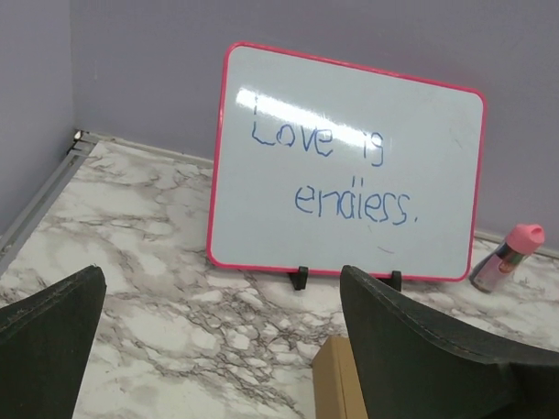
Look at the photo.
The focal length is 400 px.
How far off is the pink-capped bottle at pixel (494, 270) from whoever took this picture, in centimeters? 63.1 cm
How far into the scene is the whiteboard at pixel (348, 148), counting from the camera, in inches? 22.2 in
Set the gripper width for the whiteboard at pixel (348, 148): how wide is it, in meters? 0.294 m
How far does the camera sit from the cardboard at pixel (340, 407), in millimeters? 384 mm
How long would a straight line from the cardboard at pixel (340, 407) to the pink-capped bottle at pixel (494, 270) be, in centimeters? 41.0 cm
